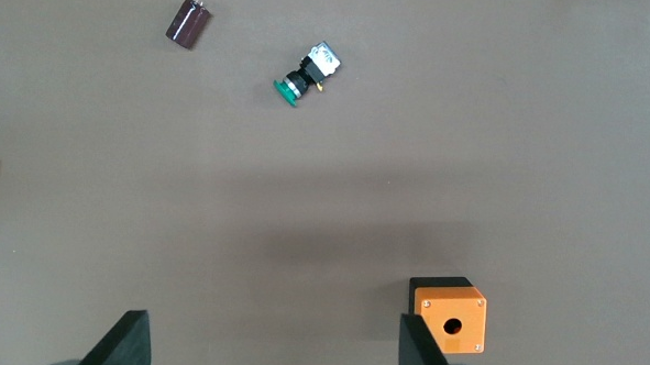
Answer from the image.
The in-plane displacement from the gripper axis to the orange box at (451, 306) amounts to 18.6cm right and 14.3cm down.
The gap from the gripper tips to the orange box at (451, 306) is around 39.8cm.
